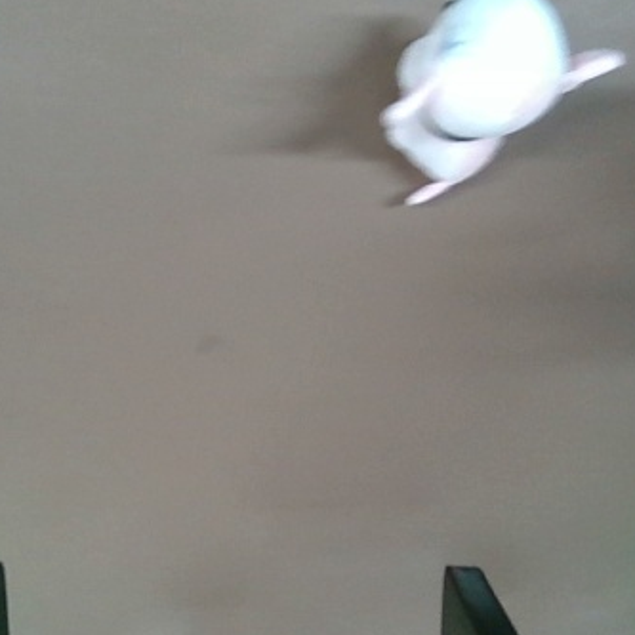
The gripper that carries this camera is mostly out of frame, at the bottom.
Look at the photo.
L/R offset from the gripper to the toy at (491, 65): 153 millimetres right
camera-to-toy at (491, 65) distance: 480 millimetres
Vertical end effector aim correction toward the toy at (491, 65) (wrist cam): up
